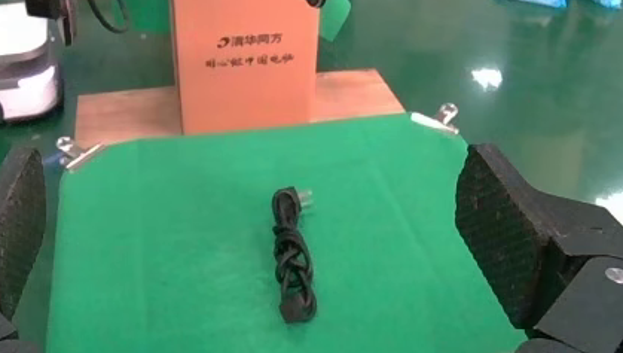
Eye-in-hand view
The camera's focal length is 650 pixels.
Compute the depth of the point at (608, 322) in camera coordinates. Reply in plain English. Approximately 97 mm.
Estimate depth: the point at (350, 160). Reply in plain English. I'd say 966 mm.
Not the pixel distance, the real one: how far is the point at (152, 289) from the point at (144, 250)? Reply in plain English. Roughly 65 mm.
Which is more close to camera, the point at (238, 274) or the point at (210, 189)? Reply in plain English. The closer one is the point at (238, 274).
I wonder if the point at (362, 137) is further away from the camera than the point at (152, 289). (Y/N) Y.
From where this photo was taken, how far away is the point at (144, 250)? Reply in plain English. I'd say 789 mm.
